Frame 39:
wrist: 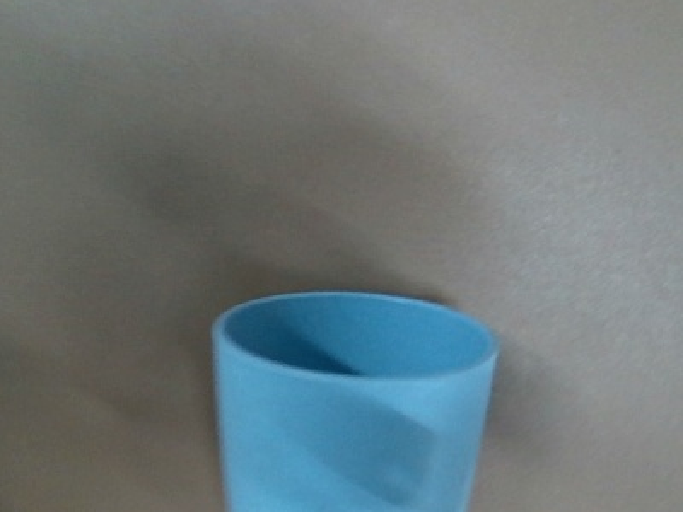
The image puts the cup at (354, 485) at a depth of 0.148 meters.
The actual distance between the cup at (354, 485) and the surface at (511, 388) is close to 0.085 meters.
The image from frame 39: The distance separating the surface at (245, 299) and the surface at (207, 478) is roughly 0.066 meters.
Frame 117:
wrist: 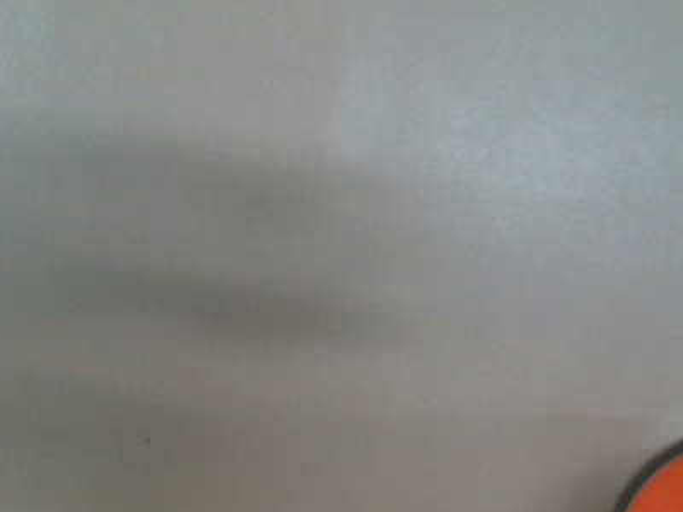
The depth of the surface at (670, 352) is 0.455 meters.
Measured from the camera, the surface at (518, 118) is 0.442 meters away.
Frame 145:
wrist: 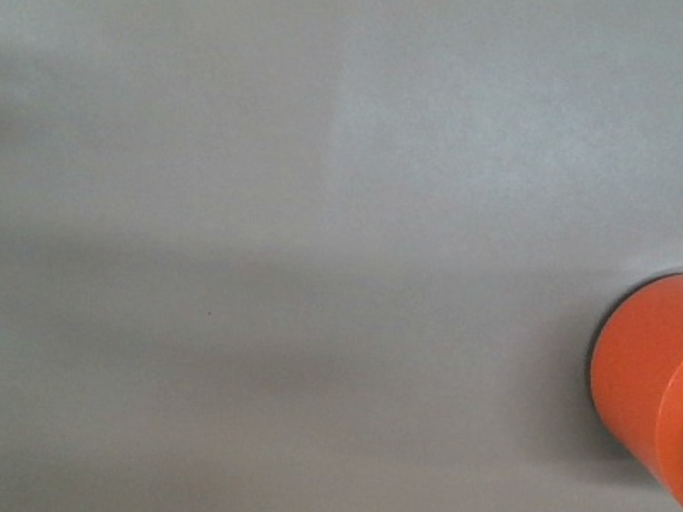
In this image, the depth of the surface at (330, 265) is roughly 0.623 meters.
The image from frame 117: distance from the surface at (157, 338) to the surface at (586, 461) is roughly 0.330 meters
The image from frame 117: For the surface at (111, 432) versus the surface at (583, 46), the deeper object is the surface at (111, 432).
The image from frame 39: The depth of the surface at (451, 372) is 0.150 meters.
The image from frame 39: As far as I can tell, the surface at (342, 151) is 0.211 meters from the camera.
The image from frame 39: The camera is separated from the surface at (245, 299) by 0.220 meters.
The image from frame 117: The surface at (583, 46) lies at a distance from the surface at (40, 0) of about 0.357 meters.
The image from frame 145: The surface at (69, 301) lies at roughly 0.648 meters from the camera.
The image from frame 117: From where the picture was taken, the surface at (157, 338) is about 0.487 meters away.
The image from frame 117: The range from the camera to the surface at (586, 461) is 0.473 meters.
